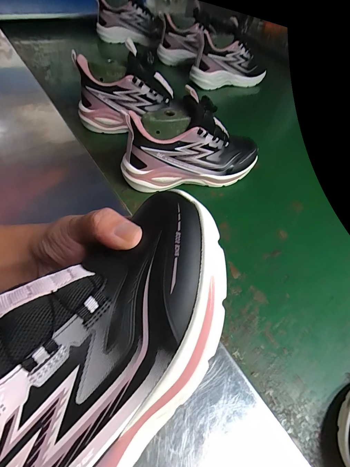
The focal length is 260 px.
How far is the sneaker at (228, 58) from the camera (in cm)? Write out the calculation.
Edge pixels: (190, 69), (266, 69)
Actual span across the line of sight ≈ 18.9 cm
Span in pixels = 266 - 190 = 76 px
Distance = focal length * actual span / span in pixels = 260 * 18.9 / 76 = 64.7 cm
